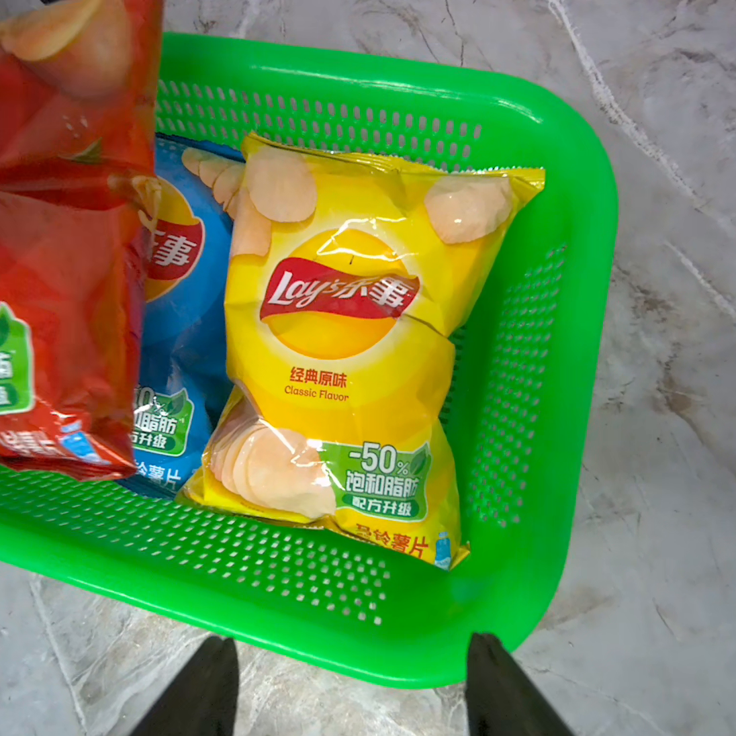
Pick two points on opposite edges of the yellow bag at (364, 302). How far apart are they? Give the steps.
True size ≈ 18.7 cm
Edges: (318, 525), (394, 158)
Size in pixels = √((394 − 318)² + (525 − 158)²) = 375 px
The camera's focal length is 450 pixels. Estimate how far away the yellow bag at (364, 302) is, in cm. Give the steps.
Distance from the camera = focal length × true size ÷ size in pixels = 450 × 18.7 ÷ 375 = 22.4 cm
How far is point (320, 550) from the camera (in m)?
0.239
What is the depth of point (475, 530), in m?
0.235
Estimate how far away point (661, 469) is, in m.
0.273
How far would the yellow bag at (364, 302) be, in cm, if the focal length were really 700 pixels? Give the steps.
Distance from the camera = focal length × true size ÷ size in pixels = 700 × 18.7 ÷ 375 = 34.9 cm
